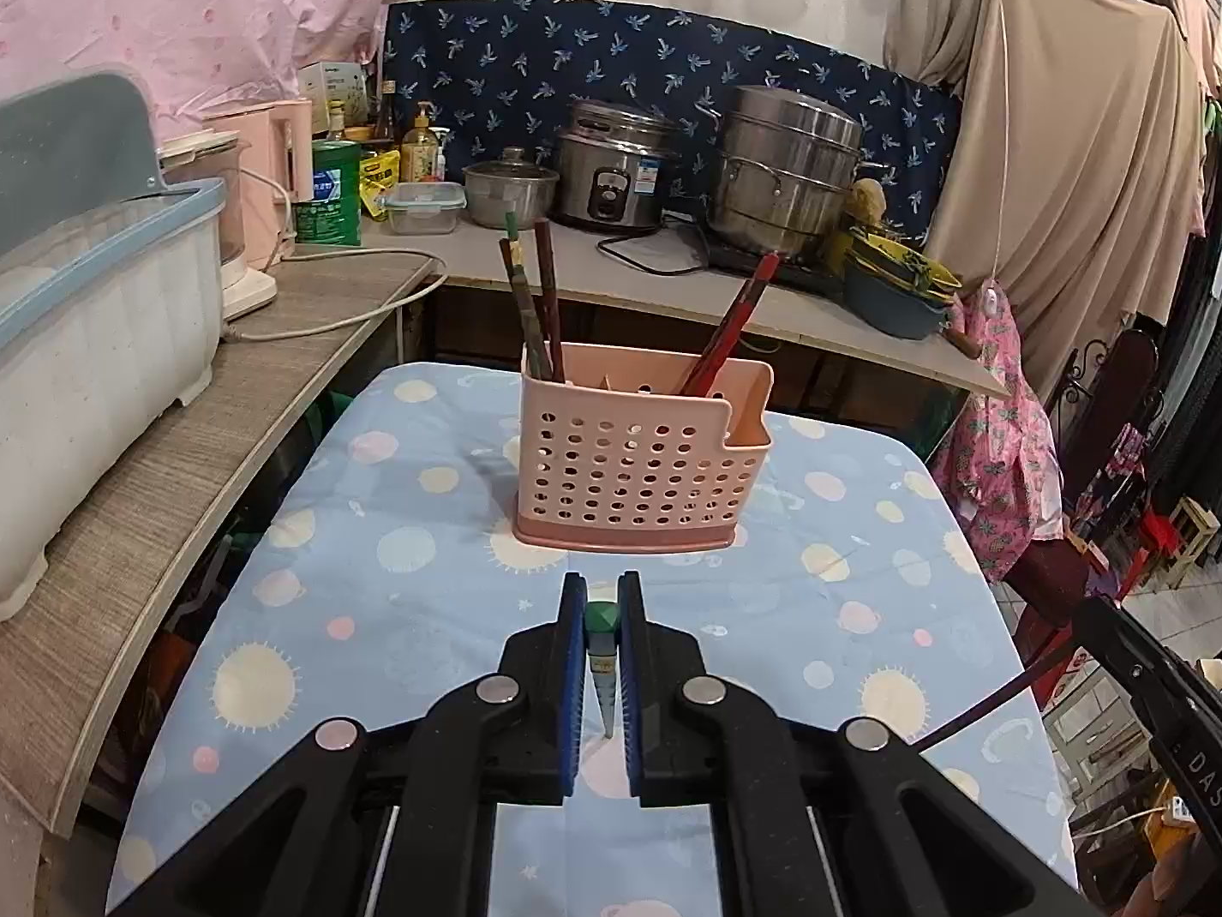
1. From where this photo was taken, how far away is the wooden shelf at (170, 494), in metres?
around 0.294 m
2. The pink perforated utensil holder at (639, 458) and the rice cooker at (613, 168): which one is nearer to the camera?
the pink perforated utensil holder
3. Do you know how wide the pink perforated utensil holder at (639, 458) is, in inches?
around 7.0 in
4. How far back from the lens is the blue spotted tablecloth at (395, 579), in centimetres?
around 35.8 cm
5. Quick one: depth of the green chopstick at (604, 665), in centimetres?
around 11.7 cm
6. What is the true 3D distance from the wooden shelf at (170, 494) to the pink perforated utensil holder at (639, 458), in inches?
around 13.9 in
